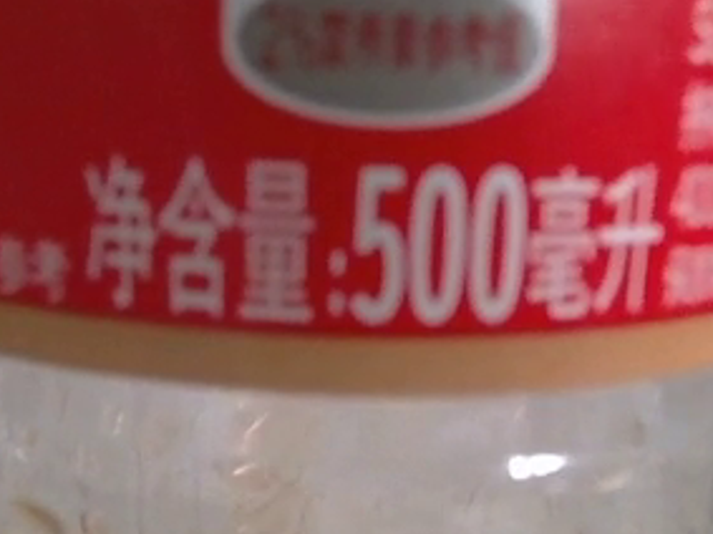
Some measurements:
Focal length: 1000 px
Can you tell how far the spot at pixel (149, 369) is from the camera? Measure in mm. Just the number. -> 57
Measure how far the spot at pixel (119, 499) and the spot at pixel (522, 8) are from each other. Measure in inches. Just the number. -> 1.4
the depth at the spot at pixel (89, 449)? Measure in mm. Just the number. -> 59
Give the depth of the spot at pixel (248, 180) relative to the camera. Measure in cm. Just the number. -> 5.4
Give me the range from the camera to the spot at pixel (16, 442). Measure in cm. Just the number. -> 6.1
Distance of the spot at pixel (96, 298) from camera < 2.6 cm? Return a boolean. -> False
